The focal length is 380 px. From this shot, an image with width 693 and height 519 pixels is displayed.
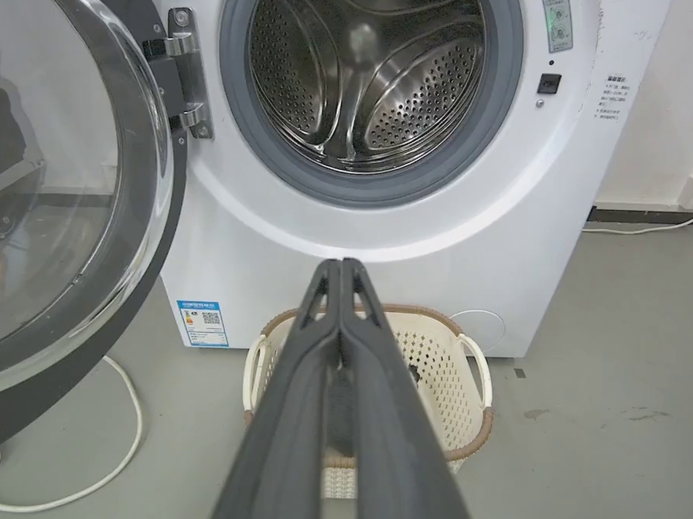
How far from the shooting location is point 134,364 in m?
0.679

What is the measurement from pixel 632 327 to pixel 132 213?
91.5 centimetres

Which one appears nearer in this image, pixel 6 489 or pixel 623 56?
pixel 623 56

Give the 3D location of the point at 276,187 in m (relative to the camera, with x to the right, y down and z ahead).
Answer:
(-0.095, -0.097, 0.505)

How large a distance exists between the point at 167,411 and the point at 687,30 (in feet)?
4.377

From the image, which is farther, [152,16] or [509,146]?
[509,146]

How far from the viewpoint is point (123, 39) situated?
0.243 meters

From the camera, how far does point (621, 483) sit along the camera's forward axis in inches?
20.61

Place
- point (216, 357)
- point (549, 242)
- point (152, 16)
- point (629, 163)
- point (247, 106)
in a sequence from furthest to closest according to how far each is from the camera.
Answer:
point (629, 163) > point (216, 357) > point (549, 242) > point (247, 106) > point (152, 16)

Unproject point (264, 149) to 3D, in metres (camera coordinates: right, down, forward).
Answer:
(-0.105, -0.139, 0.473)

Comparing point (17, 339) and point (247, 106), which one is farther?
point (247, 106)

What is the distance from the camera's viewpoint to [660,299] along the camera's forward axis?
0.836 meters

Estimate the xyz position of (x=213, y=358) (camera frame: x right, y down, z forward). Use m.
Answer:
(-0.243, 0.181, 0.689)

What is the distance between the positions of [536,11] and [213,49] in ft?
1.141

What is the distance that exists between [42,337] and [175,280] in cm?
30.7

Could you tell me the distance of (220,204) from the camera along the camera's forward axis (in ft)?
1.640

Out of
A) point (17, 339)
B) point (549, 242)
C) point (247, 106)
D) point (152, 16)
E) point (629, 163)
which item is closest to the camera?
point (17, 339)

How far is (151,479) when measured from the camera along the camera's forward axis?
0.524m

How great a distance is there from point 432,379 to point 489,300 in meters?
0.153

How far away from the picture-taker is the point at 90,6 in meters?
0.228

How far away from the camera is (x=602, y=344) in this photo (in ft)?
2.399

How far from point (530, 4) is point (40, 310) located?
0.545 metres

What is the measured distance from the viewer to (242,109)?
44.4 cm
